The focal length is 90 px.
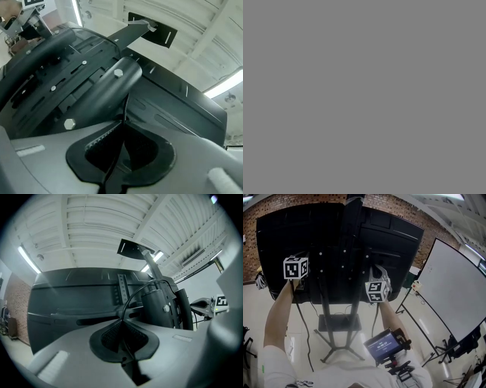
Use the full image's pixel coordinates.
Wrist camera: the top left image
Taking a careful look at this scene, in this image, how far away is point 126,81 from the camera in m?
0.128

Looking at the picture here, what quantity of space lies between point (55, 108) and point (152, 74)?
302 mm

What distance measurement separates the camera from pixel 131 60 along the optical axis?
13.6 cm

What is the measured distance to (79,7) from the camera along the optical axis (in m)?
1.165

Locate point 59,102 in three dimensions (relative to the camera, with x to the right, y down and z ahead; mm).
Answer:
(-118, 14, 153)

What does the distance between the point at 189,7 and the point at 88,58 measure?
145.7 centimetres

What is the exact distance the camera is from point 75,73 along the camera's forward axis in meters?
0.176

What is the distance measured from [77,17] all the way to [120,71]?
2418 millimetres

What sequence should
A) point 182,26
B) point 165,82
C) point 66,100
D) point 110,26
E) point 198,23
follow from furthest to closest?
point 110,26 → point 182,26 → point 198,23 → point 165,82 → point 66,100

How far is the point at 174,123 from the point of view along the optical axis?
0.507ft

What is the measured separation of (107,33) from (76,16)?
2.879 ft

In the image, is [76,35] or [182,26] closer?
[76,35]

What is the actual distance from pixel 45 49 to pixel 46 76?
6.7 cm

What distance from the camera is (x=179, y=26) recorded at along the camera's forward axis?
2.907ft

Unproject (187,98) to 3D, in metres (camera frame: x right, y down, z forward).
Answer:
(0.234, 0.013, 0.272)

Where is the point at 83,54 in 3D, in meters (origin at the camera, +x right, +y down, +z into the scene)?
(-0.097, -0.105, 0.195)

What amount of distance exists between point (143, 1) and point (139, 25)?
1.358 meters

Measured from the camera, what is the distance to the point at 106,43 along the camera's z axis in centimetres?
21.0

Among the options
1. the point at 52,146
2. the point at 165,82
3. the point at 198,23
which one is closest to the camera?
the point at 52,146

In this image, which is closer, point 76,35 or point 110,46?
point 110,46

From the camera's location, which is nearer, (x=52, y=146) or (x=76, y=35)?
(x=52, y=146)

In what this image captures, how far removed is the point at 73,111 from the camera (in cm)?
10.6

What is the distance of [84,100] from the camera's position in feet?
0.366
